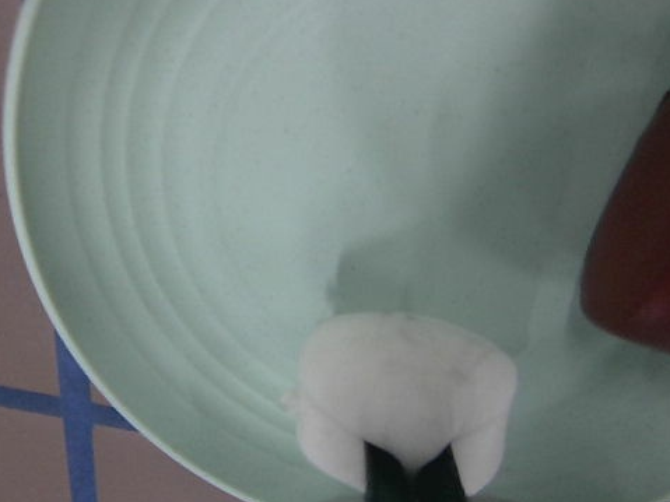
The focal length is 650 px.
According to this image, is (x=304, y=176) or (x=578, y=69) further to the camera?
(x=304, y=176)

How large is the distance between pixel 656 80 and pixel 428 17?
53 millimetres

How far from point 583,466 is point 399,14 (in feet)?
0.444

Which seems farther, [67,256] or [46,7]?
[67,256]

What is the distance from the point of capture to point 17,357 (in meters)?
0.213

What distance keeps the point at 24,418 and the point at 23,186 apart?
0.364 feet

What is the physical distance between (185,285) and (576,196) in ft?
0.349

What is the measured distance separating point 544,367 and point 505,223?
0.048m

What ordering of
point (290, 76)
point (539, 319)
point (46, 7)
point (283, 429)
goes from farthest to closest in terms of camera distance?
point (283, 429), point (539, 319), point (290, 76), point (46, 7)

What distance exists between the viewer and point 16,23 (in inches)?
6.23

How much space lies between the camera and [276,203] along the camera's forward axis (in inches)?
6.66

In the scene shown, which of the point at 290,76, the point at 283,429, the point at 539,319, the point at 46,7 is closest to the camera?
the point at 46,7

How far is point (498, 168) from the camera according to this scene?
15.7 cm

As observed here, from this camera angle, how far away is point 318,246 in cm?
17.4

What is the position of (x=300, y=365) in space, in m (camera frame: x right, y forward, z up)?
(-0.009, 0.172, -0.030)

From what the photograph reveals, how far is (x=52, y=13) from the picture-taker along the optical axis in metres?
0.131

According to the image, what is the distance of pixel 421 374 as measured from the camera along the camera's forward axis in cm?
15.4

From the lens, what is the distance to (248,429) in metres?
0.196

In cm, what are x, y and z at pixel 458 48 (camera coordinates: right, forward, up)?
(2.8, 14.5, 4.6)

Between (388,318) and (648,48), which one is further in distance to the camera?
(388,318)

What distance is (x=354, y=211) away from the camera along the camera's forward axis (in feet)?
0.551

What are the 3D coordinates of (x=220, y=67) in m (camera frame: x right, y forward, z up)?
(-0.027, 0.152, 0.043)

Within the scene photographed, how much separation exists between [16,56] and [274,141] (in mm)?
58
